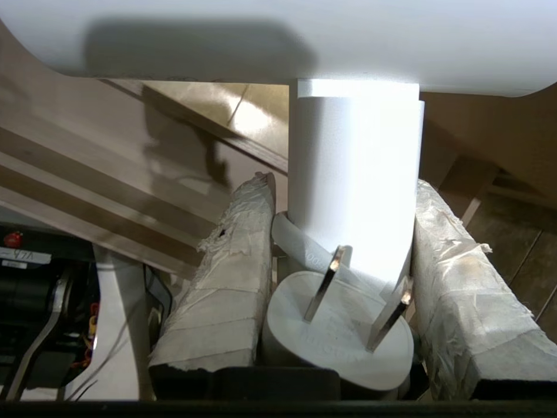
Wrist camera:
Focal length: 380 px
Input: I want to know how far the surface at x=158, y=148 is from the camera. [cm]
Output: Approximately 74.0 centimeters
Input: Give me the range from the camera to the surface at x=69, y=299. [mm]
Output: Approximately 782 millimeters
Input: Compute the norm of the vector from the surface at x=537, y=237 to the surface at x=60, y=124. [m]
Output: Approximately 0.891 meters
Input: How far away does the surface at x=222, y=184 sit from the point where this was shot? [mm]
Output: Approximately 767 millimeters
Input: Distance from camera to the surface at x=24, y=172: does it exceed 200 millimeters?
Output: Yes
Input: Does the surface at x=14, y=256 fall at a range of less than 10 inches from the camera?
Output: No
